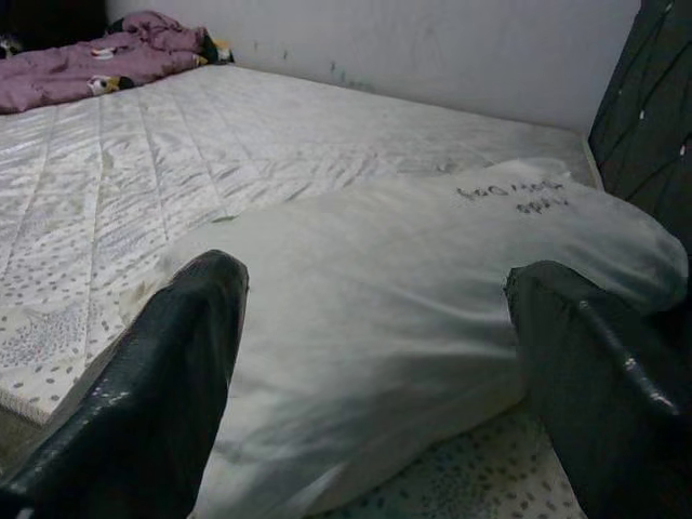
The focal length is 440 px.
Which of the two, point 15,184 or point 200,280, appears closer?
point 200,280

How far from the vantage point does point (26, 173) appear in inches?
30.30

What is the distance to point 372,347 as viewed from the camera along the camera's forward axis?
0.309 meters

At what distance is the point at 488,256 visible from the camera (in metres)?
0.391

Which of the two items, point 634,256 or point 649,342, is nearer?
point 649,342

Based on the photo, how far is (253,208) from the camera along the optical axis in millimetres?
740

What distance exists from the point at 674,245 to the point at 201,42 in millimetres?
1519

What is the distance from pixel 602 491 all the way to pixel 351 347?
24.1 centimetres

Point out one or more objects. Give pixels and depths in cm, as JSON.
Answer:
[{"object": "pillow", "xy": [411, 281], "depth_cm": 35.6}]

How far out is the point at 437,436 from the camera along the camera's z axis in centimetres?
33.6

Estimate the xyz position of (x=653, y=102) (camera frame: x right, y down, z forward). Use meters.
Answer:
(0.556, -0.278, 0.792)

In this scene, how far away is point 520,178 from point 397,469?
1.227 ft

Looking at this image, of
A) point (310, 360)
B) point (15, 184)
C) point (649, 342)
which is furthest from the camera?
point (15, 184)

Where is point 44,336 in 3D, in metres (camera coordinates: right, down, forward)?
(-0.318, 0.085, 0.466)

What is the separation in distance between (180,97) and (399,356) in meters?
1.152

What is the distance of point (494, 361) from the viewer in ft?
1.141

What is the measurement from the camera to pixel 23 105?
40.39 inches

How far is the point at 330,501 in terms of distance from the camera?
0.282m
